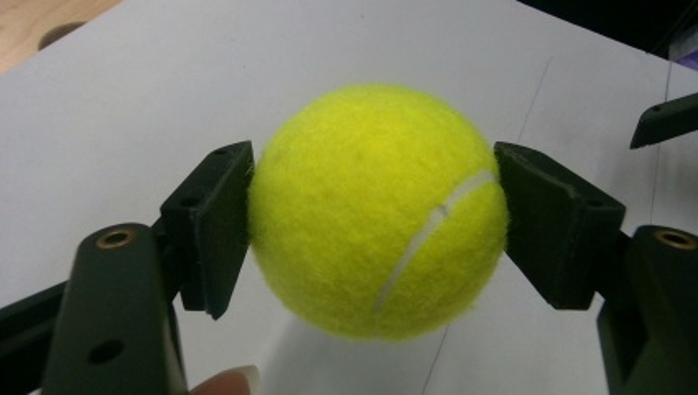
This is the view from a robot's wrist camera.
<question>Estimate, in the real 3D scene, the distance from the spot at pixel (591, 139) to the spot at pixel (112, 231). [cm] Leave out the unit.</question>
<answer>29.3</answer>
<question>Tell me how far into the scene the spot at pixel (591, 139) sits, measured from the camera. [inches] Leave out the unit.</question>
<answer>10.1</answer>
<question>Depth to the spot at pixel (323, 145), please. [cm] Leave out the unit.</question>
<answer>8.5</answer>
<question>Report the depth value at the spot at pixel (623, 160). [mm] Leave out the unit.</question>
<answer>249</answer>
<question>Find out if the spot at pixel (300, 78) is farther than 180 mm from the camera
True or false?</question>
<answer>true</answer>
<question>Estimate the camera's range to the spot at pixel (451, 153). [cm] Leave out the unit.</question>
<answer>8.5</answer>
